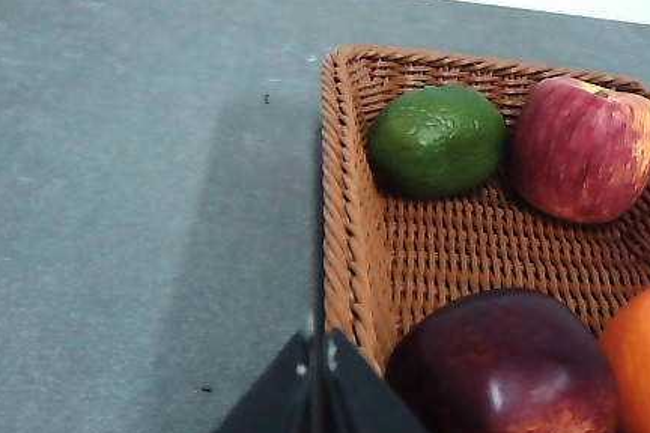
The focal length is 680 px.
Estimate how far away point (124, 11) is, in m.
0.57
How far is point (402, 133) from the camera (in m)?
0.34
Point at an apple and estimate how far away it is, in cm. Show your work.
Location: (587, 142)
Endpoints: (567, 218), (600, 87)
Size in the image = √((600 - 567)² + (218 - 87)²) = 135 px
Physical size ≈ 6.7 cm
Distance from the camera = focal length · physical size / size in the image = 680 · 6.7 / 135 = 33.7 cm
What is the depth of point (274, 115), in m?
0.45
